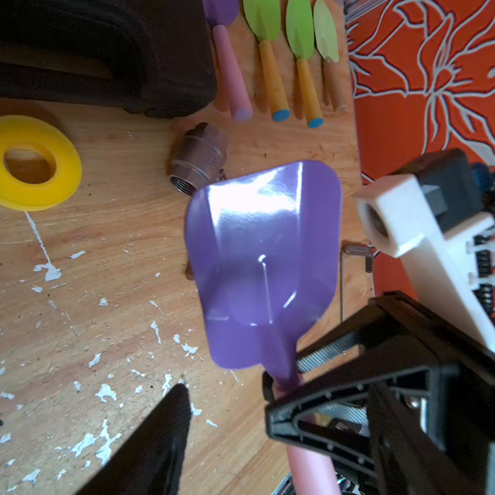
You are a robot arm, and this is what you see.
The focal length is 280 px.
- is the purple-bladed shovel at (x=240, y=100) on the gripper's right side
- No
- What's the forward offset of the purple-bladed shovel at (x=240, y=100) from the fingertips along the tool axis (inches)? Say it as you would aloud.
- Eleven inches
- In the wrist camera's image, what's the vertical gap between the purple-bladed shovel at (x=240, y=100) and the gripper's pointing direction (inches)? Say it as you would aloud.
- Up: three inches
